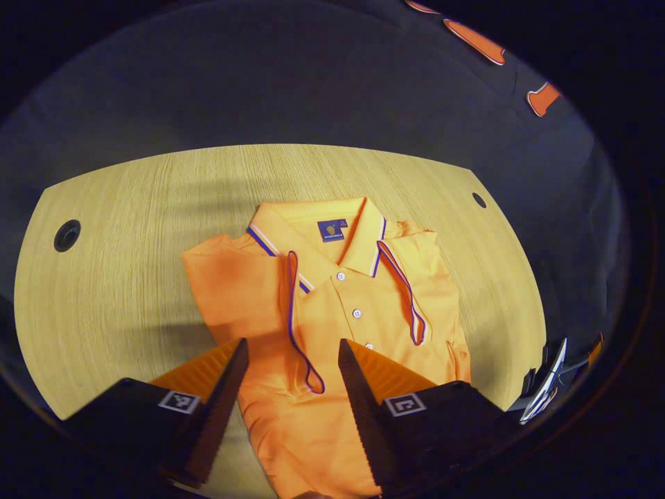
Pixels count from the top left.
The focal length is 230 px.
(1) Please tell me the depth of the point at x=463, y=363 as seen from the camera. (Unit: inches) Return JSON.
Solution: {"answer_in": 9.2}
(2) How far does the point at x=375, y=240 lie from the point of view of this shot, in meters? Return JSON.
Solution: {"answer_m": 0.279}
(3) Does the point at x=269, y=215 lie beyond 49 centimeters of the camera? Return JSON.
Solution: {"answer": false}
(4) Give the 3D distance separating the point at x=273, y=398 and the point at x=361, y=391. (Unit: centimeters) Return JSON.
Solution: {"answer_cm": 11.6}
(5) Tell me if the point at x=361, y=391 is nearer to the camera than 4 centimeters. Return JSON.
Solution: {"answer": false}
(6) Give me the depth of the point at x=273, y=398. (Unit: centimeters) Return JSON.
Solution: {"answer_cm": 15.5}
